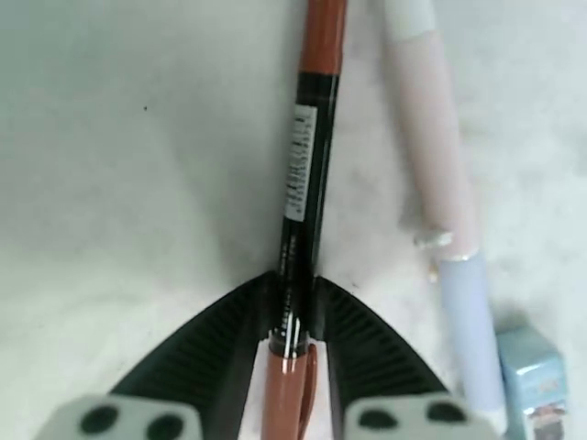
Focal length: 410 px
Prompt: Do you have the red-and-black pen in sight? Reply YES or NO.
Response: YES

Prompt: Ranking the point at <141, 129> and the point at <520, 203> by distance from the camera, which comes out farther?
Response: the point at <520, 203>

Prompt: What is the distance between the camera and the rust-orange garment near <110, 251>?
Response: not in the image

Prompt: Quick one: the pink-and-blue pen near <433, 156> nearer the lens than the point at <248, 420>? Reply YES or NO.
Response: YES

